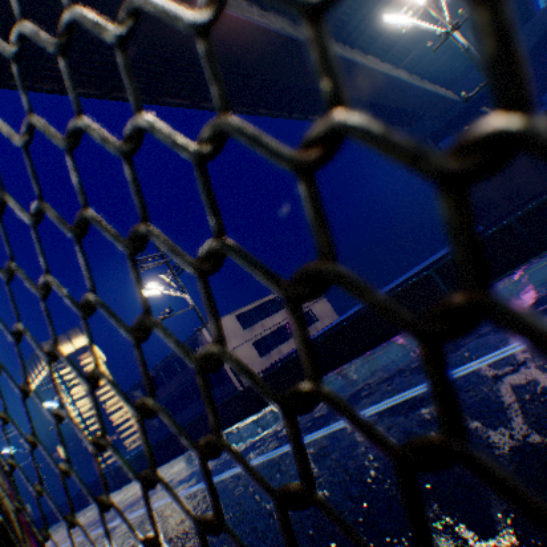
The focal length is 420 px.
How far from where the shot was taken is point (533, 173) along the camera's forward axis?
70.0 feet

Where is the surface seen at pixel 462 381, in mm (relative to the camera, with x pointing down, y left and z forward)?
(1613, -2805, 6571)

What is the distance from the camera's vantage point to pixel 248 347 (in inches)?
1546

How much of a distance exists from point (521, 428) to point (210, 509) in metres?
6.62

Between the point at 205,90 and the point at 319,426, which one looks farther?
the point at 205,90

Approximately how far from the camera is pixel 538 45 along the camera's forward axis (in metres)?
40.7

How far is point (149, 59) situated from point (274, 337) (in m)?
31.5

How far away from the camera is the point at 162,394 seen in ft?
138

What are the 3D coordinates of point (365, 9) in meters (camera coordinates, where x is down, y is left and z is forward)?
(-13.60, -4.68, 21.89)

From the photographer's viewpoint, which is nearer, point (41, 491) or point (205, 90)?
point (41, 491)

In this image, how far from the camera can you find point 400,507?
4221 millimetres

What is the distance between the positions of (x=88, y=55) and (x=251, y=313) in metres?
31.5

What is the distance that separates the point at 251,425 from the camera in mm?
17368

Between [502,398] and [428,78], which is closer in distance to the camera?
[502,398]

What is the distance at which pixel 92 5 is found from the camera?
37.5 feet

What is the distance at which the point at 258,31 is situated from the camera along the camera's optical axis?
648 inches

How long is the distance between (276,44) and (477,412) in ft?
56.4

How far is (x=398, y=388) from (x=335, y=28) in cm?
2059

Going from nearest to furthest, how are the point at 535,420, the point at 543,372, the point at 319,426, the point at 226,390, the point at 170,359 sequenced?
the point at 535,420, the point at 543,372, the point at 319,426, the point at 226,390, the point at 170,359

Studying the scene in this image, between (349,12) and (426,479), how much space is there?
2342cm

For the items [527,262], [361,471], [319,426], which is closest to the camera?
[361,471]

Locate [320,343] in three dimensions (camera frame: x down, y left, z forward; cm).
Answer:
(286, -188, 1777)

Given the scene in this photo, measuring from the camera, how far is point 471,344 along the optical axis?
27.0 ft
